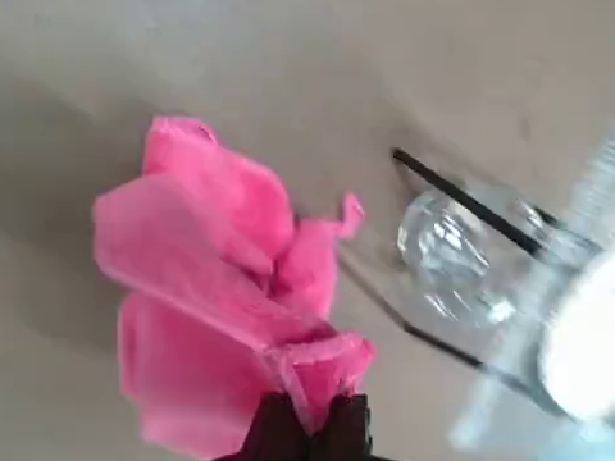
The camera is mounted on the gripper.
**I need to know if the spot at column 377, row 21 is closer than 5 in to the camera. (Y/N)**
N

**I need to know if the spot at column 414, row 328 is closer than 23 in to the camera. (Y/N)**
Y

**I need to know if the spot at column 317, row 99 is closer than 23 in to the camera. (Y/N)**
Y

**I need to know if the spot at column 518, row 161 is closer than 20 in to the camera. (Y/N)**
Y

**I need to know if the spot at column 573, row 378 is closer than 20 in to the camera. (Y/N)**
Y

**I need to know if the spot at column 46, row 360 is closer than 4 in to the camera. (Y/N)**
N

